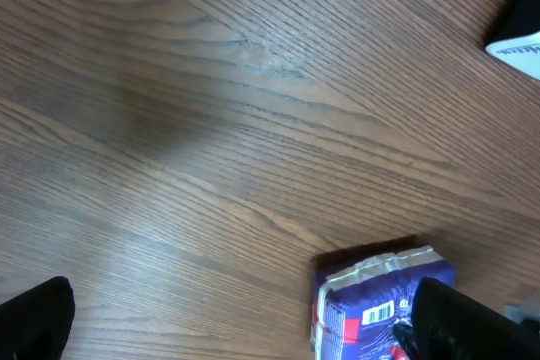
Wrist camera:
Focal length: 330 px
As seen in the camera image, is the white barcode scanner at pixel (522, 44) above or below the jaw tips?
Above
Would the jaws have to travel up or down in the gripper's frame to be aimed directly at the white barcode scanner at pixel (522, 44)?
Up
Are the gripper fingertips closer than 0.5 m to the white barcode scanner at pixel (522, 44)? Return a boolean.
True
